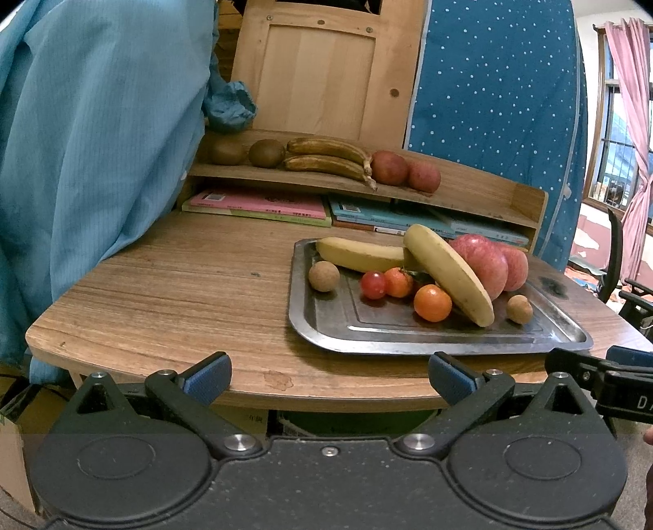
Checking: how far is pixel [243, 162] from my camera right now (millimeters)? 476 millimeters.
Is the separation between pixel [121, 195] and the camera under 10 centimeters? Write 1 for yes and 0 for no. 0
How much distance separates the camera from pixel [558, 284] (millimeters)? 400 millimeters.
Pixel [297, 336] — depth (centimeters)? 20.3 centimeters.
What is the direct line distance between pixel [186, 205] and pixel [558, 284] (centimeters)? 60.4 centimeters.
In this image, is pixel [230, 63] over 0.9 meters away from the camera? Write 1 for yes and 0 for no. 0
